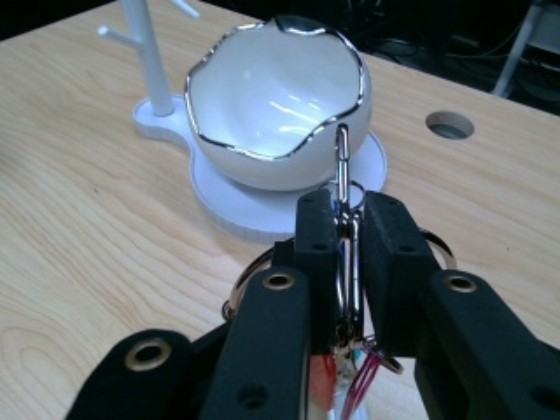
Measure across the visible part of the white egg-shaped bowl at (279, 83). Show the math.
True span ≈ 12.9 cm
Edges: (186, 103), (370, 103)
Span in the image = 370 − 186 = 184 px
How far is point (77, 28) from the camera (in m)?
0.520
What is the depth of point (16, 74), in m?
0.441
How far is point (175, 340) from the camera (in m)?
0.061
